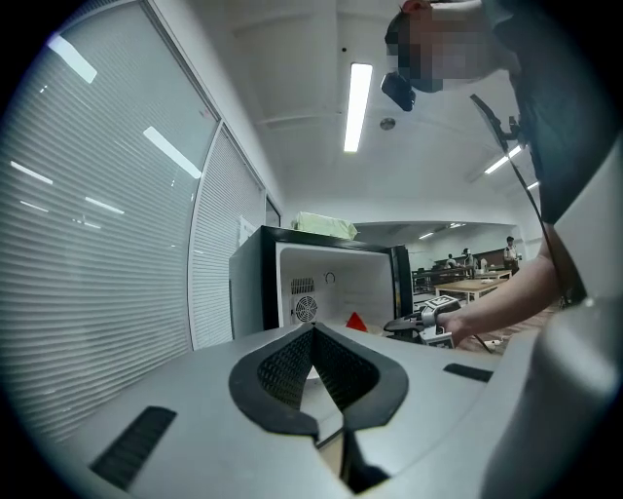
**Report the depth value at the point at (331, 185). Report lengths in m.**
2.932

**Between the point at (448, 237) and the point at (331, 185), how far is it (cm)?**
386.5

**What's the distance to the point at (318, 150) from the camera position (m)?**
2.520

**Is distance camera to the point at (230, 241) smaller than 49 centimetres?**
No.

